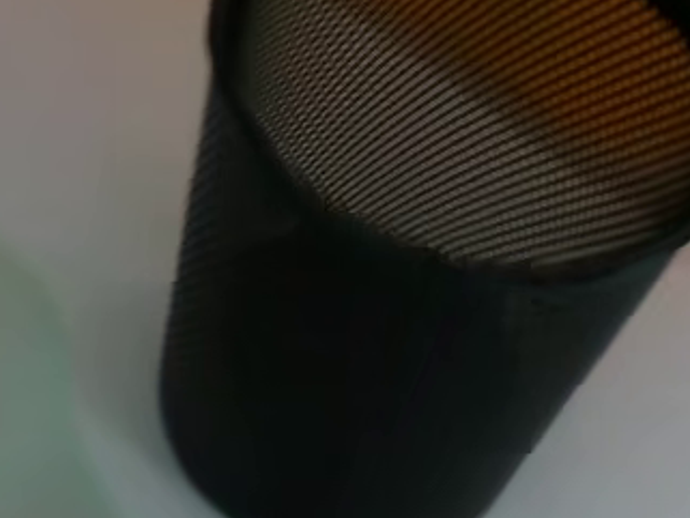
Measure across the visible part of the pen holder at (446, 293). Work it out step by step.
Physical size ≈ 7.7 cm
Edge pixels: (190, 194), (669, 261)
Apparent size = √((669 − 190)² + (261 − 194)²) = 484 px
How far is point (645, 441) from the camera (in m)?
0.29
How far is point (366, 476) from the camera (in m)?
0.24
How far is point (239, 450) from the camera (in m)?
0.25
